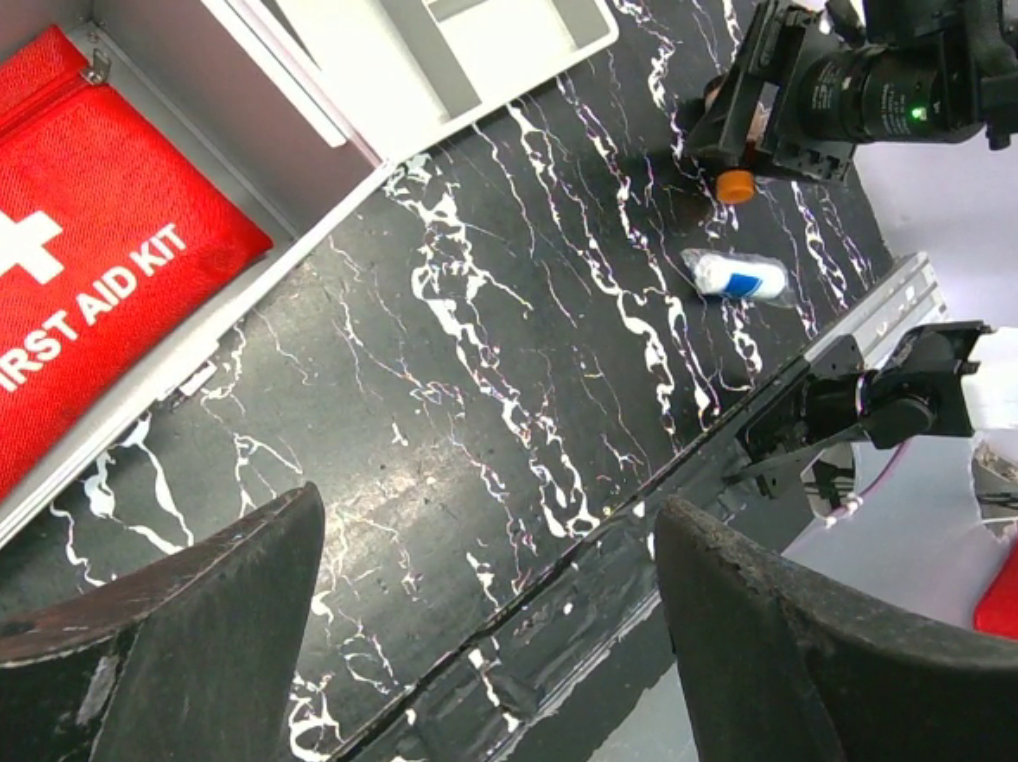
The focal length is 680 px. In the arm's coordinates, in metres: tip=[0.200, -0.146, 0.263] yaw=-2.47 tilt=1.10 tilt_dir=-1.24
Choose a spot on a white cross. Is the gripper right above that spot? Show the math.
White cross: pixel (18, 242)
Spot straight below the gripper: (233, 502)
Gap right in the image ≈ -0.102 m
Gap up in the image ≈ 0.108 m
Image right, in the arm's axes = (cos(yaw), sin(yaw)) = (cos(-2.47), sin(-2.47)) = (-0.783, -0.622)
Image up, in the arm's axes = (-sin(yaw), cos(yaw)) = (0.622, -0.783)
Move = gap right × image right + gap up × image up = -0.102 × (-0.783, -0.622) + 0.108 × (0.622, -0.783) = (0.147, -0.021) m
Target = tip + move = (0.200, -0.146) + (0.147, -0.021) = (0.347, -0.167) m
Distance to move = √(0.147² + (-0.021)²) = 0.148 m
Lined up (within 0.02 m)? 0.148 ≥ 0.02, so no
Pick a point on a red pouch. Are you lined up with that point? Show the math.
Red pouch: pixel (92, 237)
Spot straight below the gripper: (233, 502)
Gap right in the image ≈ -0.075 m
Gap up in the image ≈ 0.116 m
Image right, in the arm's axes = (cos(yaw), sin(yaw)) = (cos(-2.47), sin(-2.47)) = (-0.783, -0.622)
Image up, in the arm's axes = (-sin(yaw), cos(yaw)) = (0.622, -0.783)
Move = gap right × image right + gap up × image up = -0.075 × (-0.783, -0.622) + 0.116 × (0.622, -0.783) = (0.131, -0.044) m
Target = tip + move = (0.200, -0.146) + (0.131, -0.044) = (0.331, -0.190) m
Distance to move = √(0.131² + (-0.044)²) = 0.138 m
Lined up (within 0.02 m)? 0.138 ≥ 0.02, so no
